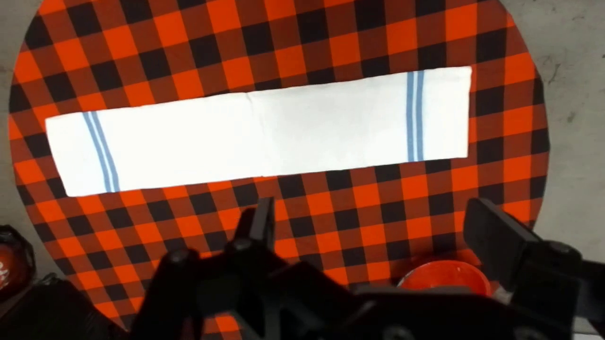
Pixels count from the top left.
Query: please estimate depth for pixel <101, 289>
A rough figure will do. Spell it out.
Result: Seventy-one centimetres.
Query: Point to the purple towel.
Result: Not found.
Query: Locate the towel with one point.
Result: <330, 127>
